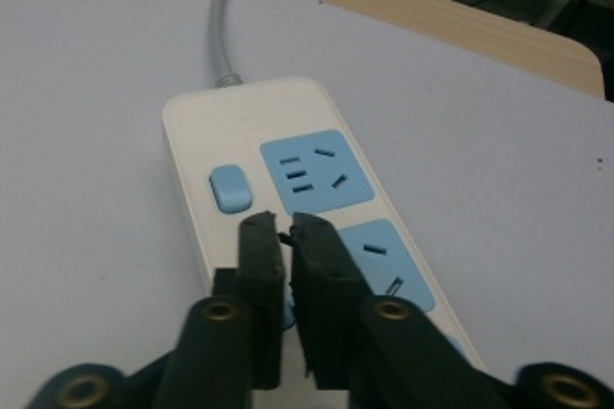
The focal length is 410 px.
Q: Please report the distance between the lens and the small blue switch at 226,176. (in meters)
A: roughly 0.142 m
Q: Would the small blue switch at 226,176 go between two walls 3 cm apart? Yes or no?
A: yes
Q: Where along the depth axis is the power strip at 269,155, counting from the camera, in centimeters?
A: roughly 15.1 cm
